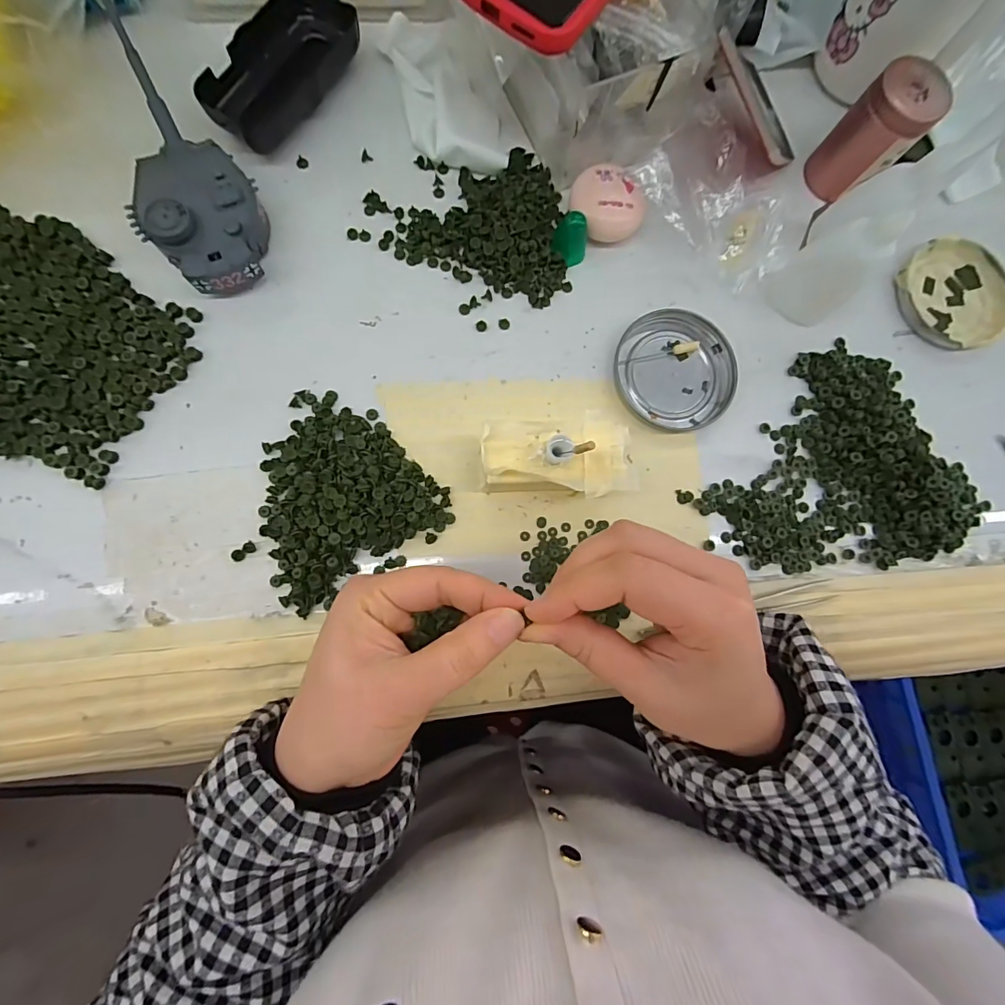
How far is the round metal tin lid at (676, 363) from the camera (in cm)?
30.0
